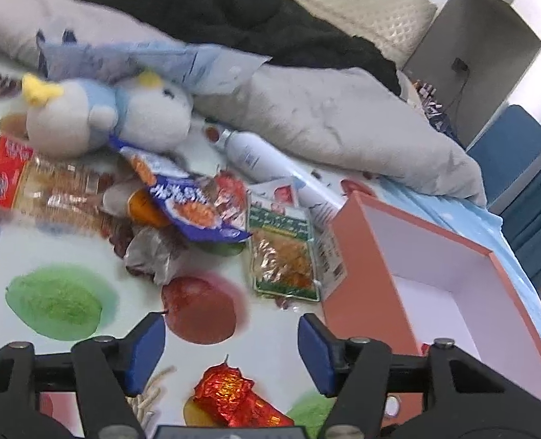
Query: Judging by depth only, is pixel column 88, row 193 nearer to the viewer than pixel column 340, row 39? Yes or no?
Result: yes
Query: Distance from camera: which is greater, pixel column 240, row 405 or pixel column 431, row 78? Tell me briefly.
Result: Pixel column 431, row 78 is farther.
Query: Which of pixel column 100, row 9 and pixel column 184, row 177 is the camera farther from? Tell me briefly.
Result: It would be pixel column 100, row 9.
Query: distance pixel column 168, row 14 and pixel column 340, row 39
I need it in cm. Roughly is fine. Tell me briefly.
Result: Roughly 47 cm.
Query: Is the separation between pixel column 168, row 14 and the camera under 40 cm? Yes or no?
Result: no
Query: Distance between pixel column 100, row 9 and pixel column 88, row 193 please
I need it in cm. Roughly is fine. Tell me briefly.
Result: roughly 47 cm
